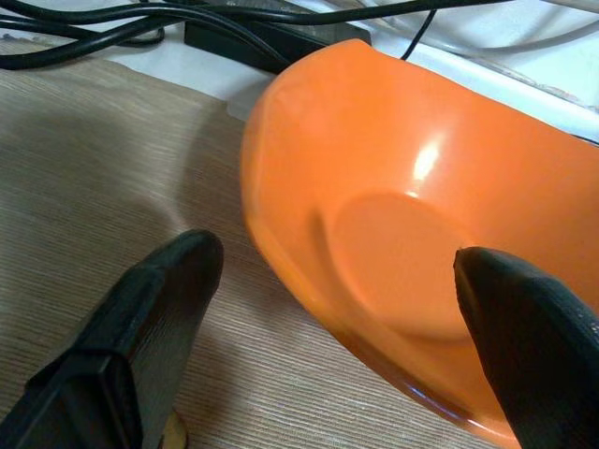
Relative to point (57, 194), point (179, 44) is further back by 10.8 cm.
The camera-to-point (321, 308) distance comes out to 9.2 cm.
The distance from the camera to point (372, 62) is 20.0 cm.
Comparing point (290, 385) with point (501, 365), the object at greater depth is point (290, 385).
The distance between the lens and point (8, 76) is 19.4 cm.
